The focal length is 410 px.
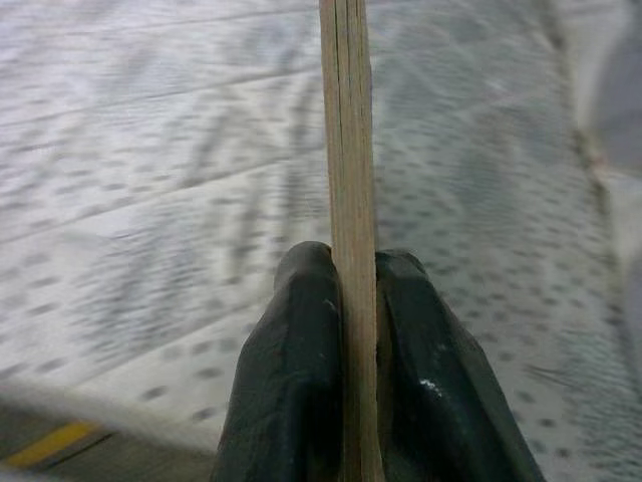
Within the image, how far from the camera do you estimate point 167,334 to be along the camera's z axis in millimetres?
227

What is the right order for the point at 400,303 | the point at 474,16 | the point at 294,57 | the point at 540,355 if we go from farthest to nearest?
the point at 474,16 → the point at 294,57 → the point at 540,355 → the point at 400,303

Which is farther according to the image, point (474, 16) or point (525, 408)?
point (474, 16)

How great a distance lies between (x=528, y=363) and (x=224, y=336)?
194 millimetres

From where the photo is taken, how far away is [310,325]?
62 mm

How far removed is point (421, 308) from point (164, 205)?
24.6 centimetres

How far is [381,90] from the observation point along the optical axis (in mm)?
405

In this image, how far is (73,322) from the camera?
8.71 inches

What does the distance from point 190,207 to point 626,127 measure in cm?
38.0

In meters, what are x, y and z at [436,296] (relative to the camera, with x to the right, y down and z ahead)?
(0.019, 0.009, 0.070)

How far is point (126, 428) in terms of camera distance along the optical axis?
20.1cm

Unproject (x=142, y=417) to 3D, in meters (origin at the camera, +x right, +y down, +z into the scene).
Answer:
(-0.090, 0.087, 0.203)

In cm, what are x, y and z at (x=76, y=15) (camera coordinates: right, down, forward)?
(-23.1, -21.0, 38.0)

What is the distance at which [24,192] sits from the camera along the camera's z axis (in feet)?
0.860

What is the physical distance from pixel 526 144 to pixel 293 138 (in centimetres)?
24.2

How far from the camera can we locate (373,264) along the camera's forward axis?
76mm

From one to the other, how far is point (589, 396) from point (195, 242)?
0.271m

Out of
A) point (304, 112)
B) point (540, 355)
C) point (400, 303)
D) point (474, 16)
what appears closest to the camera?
point (400, 303)

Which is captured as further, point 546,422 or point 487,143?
point 487,143

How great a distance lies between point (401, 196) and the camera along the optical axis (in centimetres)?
32.5

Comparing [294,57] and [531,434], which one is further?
[294,57]

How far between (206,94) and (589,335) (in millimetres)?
352

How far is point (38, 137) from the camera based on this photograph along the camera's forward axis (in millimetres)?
290
